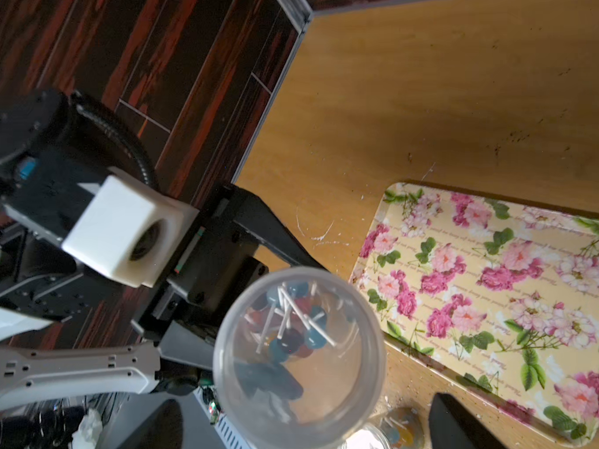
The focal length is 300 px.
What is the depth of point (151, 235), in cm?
11.8
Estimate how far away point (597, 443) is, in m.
0.275
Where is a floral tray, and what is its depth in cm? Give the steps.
Pixel: (505, 289)
Edge pixels: (460, 386), (533, 207)
Size in pixels = √((533 - 460)² + (386 - 207)²) = 193 px
True size ≈ 21.1 cm
Distance = focal length · true size / size in pixels = 300 · 21.1 / 193 = 32.8 cm
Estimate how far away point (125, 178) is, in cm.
10.6
